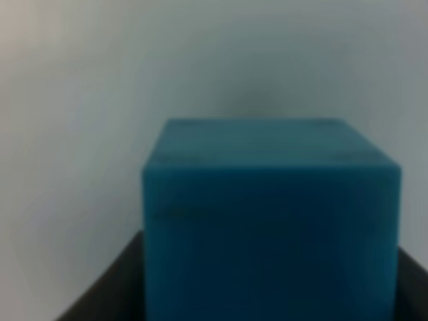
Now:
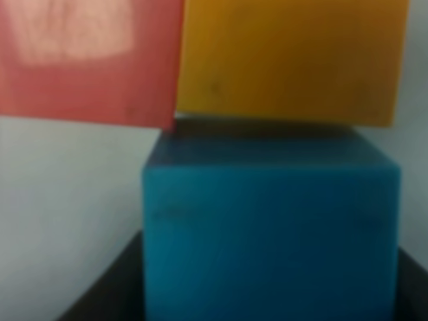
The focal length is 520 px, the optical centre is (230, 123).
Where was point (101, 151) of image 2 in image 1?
out of view
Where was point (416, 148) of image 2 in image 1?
out of view
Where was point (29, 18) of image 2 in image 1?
out of view
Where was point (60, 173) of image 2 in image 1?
out of view
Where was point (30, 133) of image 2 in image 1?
out of view
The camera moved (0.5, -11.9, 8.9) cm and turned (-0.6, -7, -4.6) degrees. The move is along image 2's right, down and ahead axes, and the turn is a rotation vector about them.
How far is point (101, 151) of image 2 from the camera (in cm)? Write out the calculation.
Match in image 1: out of view, so can't triangulate
Depth by eye ≈ 13.3 cm
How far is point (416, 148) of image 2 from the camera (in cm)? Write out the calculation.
Match in image 1: out of view, so can't triangulate
Depth by eye ≈ 14.1 cm
